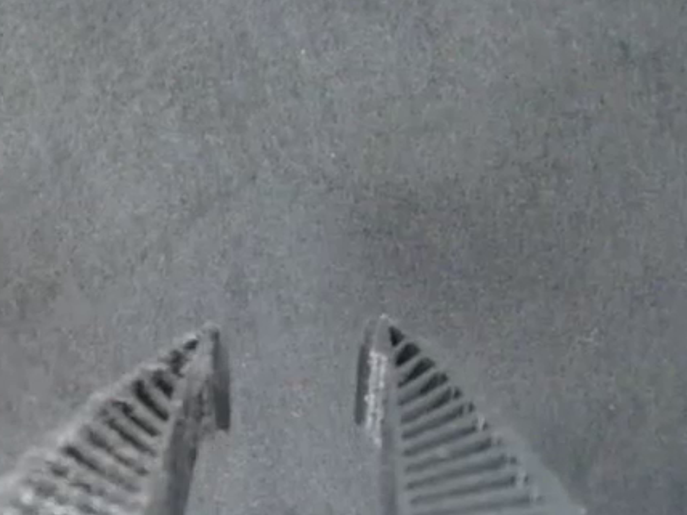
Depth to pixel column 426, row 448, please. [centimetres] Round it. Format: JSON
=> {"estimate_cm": 10}
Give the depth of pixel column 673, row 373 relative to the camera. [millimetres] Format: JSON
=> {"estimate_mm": 202}
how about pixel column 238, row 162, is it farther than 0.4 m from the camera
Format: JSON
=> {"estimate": false}
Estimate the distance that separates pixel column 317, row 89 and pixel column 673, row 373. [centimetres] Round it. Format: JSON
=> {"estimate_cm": 12}
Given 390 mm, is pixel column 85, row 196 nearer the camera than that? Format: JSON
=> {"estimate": true}
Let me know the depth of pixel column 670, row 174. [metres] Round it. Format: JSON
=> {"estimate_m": 0.21}
